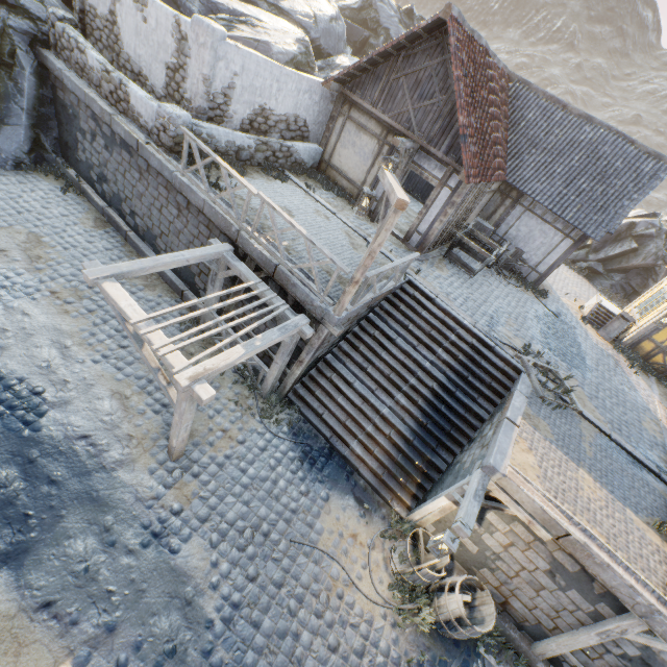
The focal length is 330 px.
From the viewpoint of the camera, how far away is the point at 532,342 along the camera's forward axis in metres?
11.3

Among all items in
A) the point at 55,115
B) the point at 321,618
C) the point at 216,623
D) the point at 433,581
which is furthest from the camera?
the point at 55,115

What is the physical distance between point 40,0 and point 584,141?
20.1m

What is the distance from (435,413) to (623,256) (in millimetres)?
19528

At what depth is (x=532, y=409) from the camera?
340 inches

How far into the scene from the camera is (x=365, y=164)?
12.4 m

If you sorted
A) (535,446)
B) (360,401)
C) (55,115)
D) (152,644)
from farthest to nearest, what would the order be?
(55,115)
(360,401)
(535,446)
(152,644)

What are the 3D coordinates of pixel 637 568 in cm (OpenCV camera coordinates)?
(584, 452, 641)

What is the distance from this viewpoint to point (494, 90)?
1224 cm

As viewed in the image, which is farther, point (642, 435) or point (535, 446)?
point (642, 435)

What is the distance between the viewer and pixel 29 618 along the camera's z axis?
5109mm

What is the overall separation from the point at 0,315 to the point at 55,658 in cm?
720

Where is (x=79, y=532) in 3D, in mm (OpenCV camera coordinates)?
(-4563, 3570, 5996)

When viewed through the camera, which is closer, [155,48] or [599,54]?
[155,48]

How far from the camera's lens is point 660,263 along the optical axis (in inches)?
754

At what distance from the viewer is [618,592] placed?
20.2 feet

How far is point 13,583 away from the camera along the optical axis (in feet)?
17.3

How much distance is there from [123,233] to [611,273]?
26006 millimetres

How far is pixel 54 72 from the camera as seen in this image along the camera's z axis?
36.2 feet

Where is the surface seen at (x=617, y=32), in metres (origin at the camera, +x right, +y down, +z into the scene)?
(61.53, -65.14, 72.25)

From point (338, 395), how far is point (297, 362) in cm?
169

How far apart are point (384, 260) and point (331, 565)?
8.50 meters

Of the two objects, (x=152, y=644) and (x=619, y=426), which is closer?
(x=152, y=644)
